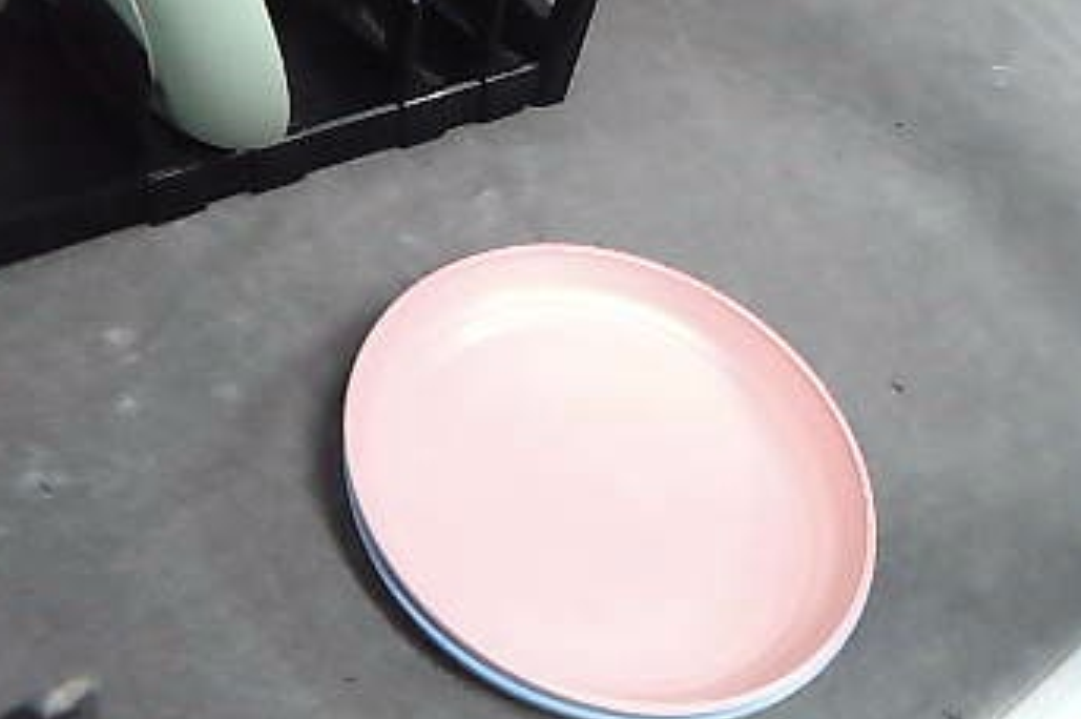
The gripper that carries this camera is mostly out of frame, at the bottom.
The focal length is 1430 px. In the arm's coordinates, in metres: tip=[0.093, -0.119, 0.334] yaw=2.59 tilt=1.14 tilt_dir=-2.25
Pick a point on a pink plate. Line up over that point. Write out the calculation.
Pink plate: at (600, 471)
Spot straight below the gripper: below the image
Gap right in the image ≈ 0.066 m
Gap up in the image ≈ 0.286 m
Image right, in the arm's axes = (cos(yaw), sin(yaw)) = (cos(2.59), sin(2.59)) = (-0.852, 0.524)
Image up, in the arm's axes = (-sin(yaw), cos(yaw)) = (-0.524, -0.852)
Move = gap right * image right + gap up * image up = 0.066 * (-0.852, 0.524) + 0.286 * (-0.524, -0.852) = (-0.206, -0.209) m
Target = tip + move = (0.093, -0.119) + (-0.206, -0.209) = (-0.113, -0.328) m
Distance to move = sqrt((-0.206)^2 + (-0.209)^2) = 0.293 m
Already lined up (within 0.02 m)? 0.293 >= 0.02, so no
